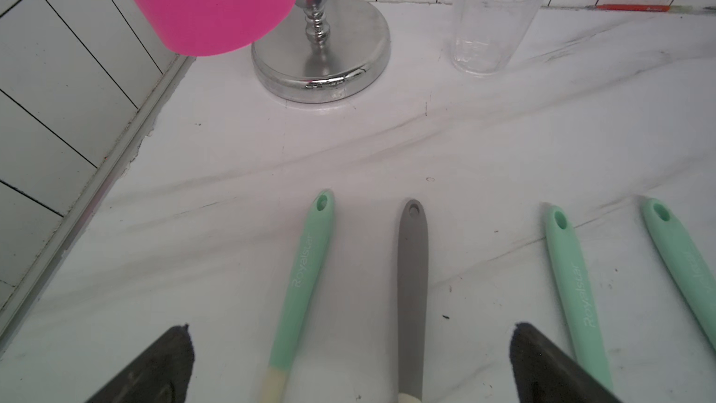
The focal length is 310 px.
Estimate the left/right move needed to align the gripper with the mint handle at (318, 222). Answer: left 18 mm
Do I correct left or right to get aligned with the mint-green handle at (685, 264)? Answer: right
Tell me whether the jaws would still fall short of the mint-green handle at (685, 264) once pushed 40 mm along their axis. Yes or no? Answer: yes
Suppose you drive the end effector forward by 48 mm. Would you still come up short of the mint handle at (318, 222)? Yes or no? Answer: yes
